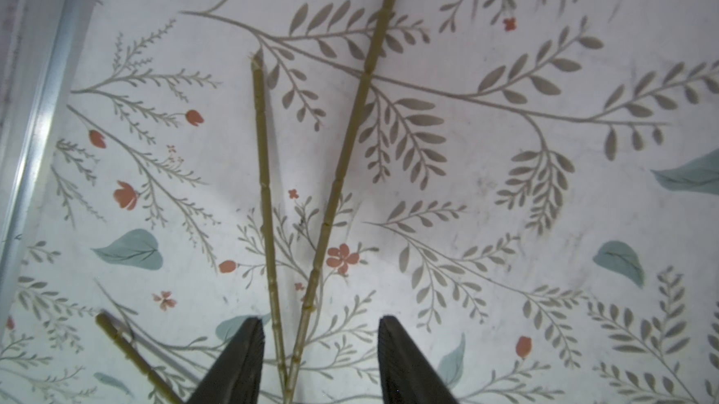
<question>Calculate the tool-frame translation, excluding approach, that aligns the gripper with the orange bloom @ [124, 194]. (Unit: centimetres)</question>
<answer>left: 8.7 cm, then up: 2.8 cm</answer>
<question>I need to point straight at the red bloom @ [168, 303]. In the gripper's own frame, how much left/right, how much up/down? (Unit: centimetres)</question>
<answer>left: 7.5 cm, then down: 2.1 cm</answer>
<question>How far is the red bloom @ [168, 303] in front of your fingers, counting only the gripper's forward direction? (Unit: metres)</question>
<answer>~0.028 m</answer>
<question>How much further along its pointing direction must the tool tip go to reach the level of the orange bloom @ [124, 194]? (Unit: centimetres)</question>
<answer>~4.0 cm</answer>
